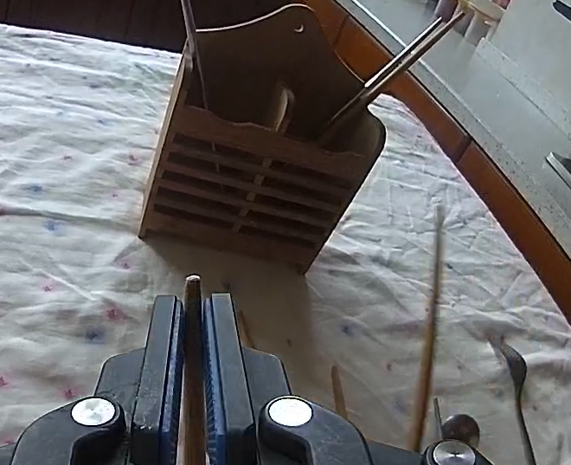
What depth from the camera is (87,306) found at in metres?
0.32

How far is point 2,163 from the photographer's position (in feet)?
1.24

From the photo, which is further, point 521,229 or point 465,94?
point 465,94

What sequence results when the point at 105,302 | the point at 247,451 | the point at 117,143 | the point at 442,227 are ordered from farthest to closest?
1. the point at 442,227
2. the point at 117,143
3. the point at 105,302
4. the point at 247,451

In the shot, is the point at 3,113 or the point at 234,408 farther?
the point at 3,113

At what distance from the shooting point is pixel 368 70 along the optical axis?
102.6 cm

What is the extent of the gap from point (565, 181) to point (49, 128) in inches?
27.28

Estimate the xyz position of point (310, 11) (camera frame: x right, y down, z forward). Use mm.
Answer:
(21, -155, 358)

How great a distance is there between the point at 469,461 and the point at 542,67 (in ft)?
3.69

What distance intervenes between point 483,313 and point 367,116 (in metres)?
0.24

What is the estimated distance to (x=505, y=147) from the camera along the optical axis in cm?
72.3

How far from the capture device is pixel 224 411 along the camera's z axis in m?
0.08

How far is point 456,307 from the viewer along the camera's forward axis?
483 mm

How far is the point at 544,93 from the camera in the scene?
3.263ft

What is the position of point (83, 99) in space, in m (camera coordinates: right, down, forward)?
(-0.198, -0.131, 0.489)

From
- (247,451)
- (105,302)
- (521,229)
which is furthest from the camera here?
(521,229)

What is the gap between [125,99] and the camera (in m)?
0.52

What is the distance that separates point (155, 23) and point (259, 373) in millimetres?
1490

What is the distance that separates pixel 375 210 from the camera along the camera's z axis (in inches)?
21.55

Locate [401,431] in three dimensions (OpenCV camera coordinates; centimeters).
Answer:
(8.6, 14.1, 35.6)

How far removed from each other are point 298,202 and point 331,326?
0.10 m

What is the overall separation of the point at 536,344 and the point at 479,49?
2.805 ft
